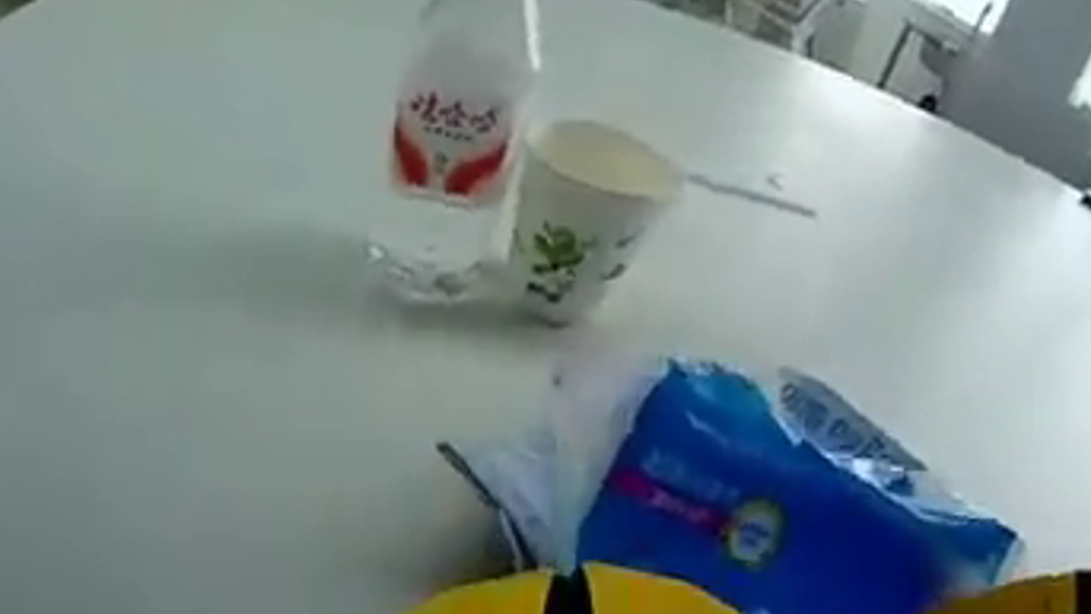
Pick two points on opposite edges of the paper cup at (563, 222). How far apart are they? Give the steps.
Physical size ≈ 9.4 cm
Opposite edges: (514, 294), (625, 135)
Apparent size = √((625 - 514)² + (294 - 135)²) = 194 px
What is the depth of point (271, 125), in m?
0.39
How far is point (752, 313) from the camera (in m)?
0.39
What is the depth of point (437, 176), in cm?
26.5
